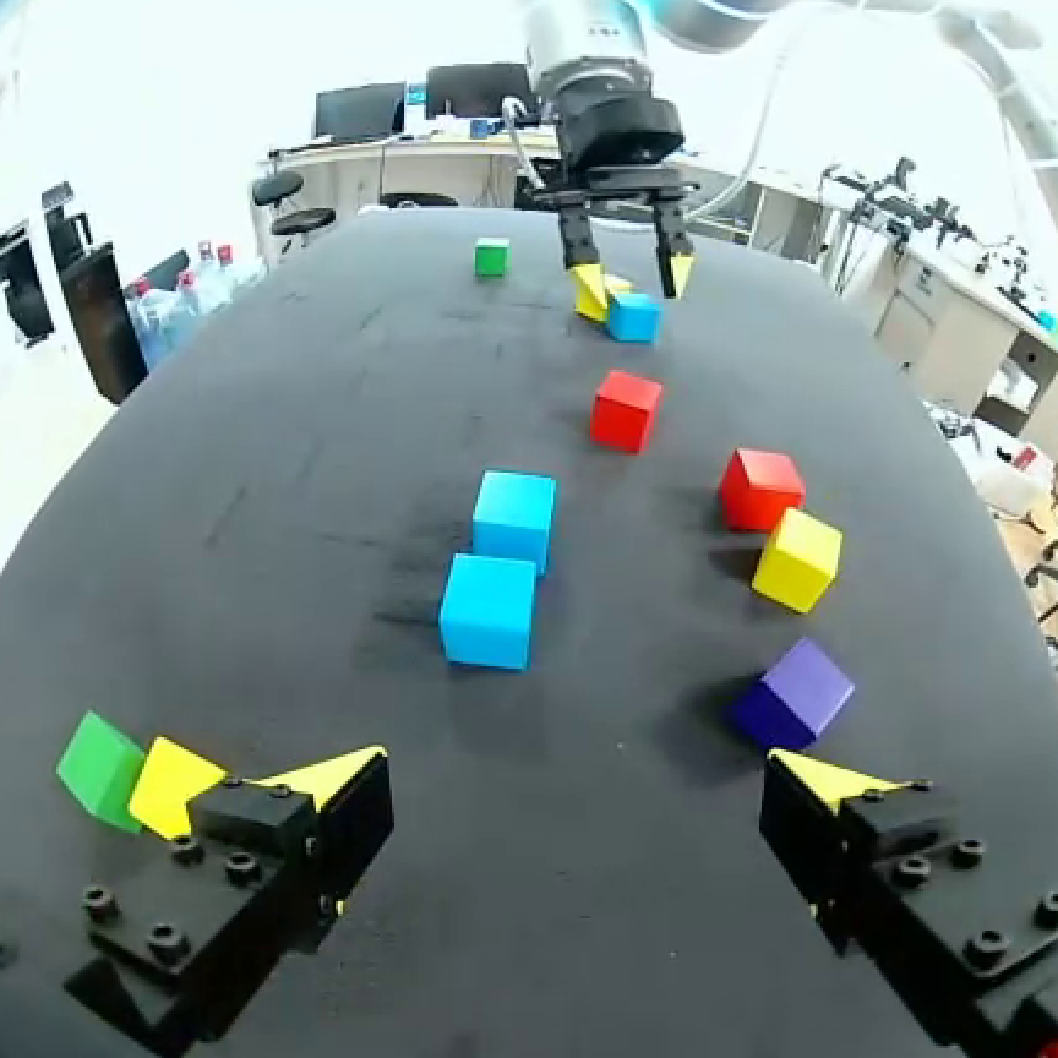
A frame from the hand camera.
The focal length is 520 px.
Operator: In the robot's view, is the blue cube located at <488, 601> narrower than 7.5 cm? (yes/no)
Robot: yes
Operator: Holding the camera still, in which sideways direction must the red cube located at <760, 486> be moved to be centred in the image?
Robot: left
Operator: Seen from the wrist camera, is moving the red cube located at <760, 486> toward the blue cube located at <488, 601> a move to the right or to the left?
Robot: left
